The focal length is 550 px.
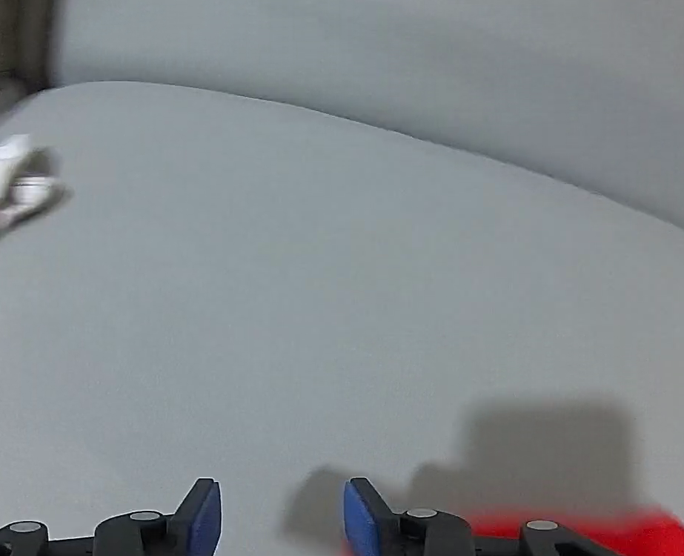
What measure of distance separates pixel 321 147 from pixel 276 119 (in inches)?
1.74

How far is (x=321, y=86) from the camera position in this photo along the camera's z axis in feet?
1.618

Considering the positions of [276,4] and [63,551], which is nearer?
[63,551]

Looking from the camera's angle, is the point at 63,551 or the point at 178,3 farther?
the point at 178,3

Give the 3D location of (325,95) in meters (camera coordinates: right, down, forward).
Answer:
(-0.013, -0.171, 0.497)

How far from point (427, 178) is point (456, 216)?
0.040 metres

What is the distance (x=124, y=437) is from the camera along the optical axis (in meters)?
0.211

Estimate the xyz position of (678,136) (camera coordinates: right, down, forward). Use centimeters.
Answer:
(33.1, -14.6, 45.6)

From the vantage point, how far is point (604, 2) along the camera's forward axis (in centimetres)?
41.9

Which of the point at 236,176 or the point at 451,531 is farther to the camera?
the point at 236,176

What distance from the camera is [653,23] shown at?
417mm

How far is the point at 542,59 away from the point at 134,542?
49.6cm

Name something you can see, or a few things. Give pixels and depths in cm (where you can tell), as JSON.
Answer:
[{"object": "grey sofa seat", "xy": [281, 299], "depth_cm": 28.3}, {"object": "folded red garment", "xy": [645, 551]}, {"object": "backrest", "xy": [430, 2], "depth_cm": 44.7}]

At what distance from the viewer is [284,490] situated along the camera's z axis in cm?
21.4

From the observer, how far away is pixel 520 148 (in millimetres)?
493

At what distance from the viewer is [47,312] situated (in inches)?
9.56

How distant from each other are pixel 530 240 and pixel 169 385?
0.845ft

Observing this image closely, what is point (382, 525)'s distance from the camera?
101mm
